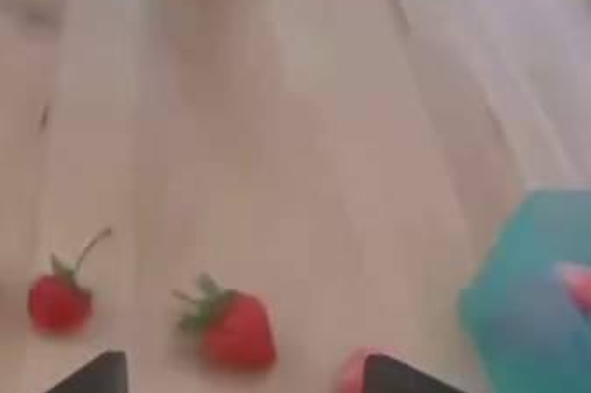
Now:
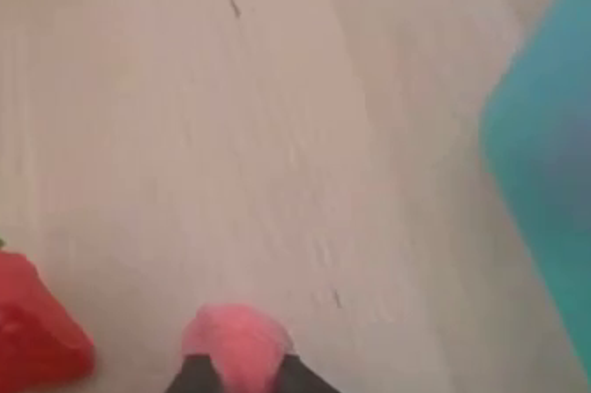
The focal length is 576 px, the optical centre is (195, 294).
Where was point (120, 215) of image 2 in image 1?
[285, 307]
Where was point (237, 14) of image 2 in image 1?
[345, 232]
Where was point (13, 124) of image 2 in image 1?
[238, 257]
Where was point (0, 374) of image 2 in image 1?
[248, 349]
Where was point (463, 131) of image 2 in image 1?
[450, 304]
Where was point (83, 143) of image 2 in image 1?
[270, 272]
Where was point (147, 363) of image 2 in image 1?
[294, 374]
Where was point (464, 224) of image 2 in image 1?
[449, 345]
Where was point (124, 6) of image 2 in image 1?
[293, 217]
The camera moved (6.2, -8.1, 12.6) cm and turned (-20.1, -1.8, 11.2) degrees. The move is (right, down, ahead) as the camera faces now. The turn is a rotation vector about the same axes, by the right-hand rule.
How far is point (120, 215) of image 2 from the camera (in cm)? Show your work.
Match in image 1: (285, 307)
Lens distortion: small
Without the rotation = (285, 307) rotated by (20.1, 1.8, -11.2) degrees = (290, 77)
Disparity in x = 290 - 120 = 170 px
Pixels from centre = 290 - 195 = 95 px
Depth = (focal length · move right - pixels from centre · move ahead) / disparity = (576 · 6.2 - 95 · 12.6) / 170 = (3571.2 - 1197) / 170 = 2374.2 / 170 = 14.0 cm
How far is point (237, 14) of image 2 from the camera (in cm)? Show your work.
Match in image 1: (345, 232)
Lens distortion: small
Without the rotation = (345, 232) rotated by (20.1, 1.8, -11.2) degrees = (345, -26)
Disparity in x = 345 - 237 = 108 px
Pixels from centre = 345 - 195 = 150 px
Depth = (focal length · move right - pixels from centre · move ahead) / disparity = (576 · 6.2 - 150 · 12.6) / 108 = (3571.2 - 1890) / 108 = 1681.2 / 108 = 15.6 cm
